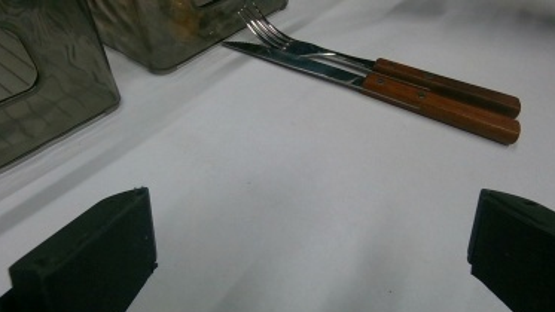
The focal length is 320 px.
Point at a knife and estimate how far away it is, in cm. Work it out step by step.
Pixel: (384, 88)
Endpoints: (256, 44), (518, 134)
Apparent size = √((518 − 256)² + (134 − 44)²) = 277 px
Physical size ≈ 18.4 cm
Depth = focal length × physical size / apparent size = 320 × 18.4 / 277 = 21.3 cm
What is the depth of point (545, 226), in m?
0.07
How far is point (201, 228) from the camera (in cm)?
14.8
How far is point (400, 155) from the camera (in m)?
0.19
